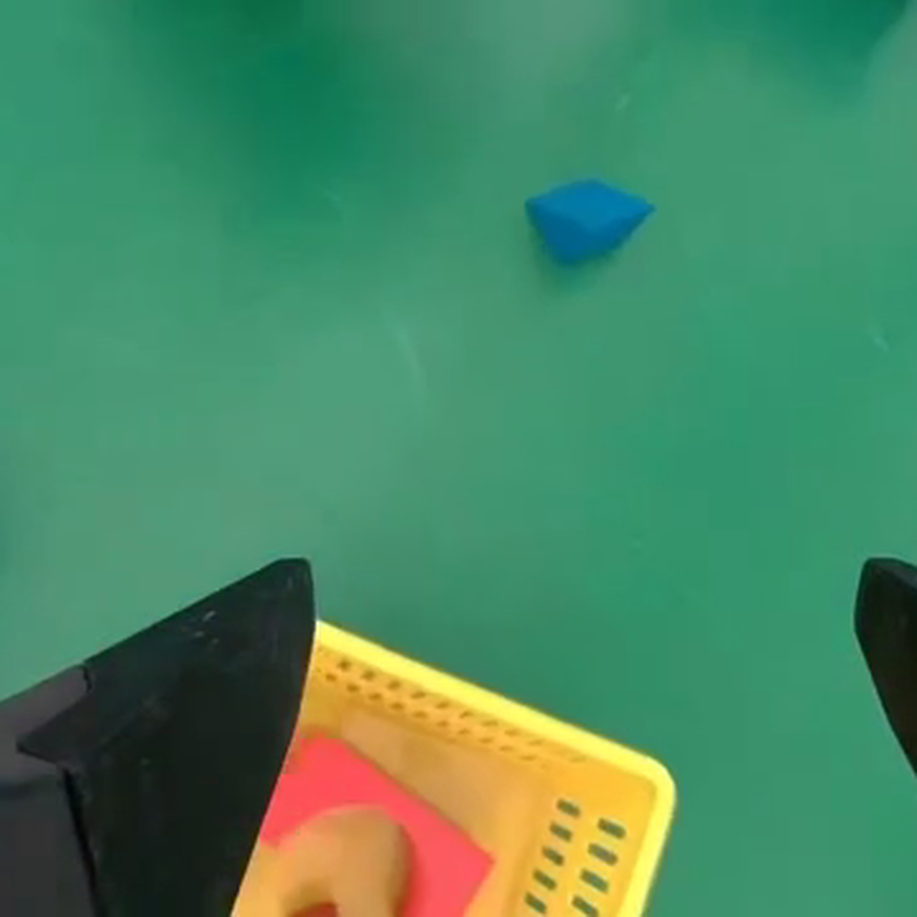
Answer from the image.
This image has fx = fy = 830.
### In the frame, which way do you look from the yellow tray @ (551, 793) to find the blue block @ (587, 215): down or up?
Up.

### Would you say the blue block @ (587, 215) is narrower than 0.083 m?
Yes.

